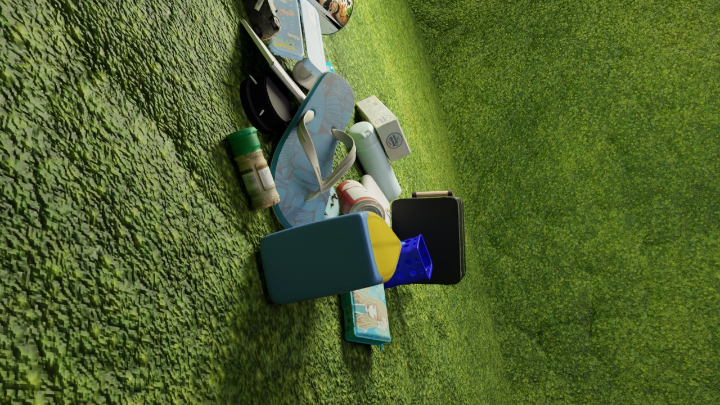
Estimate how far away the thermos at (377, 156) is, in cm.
126.8
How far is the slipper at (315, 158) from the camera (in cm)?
81.4
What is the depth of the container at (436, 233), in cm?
128.8
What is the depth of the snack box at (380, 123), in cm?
132.0
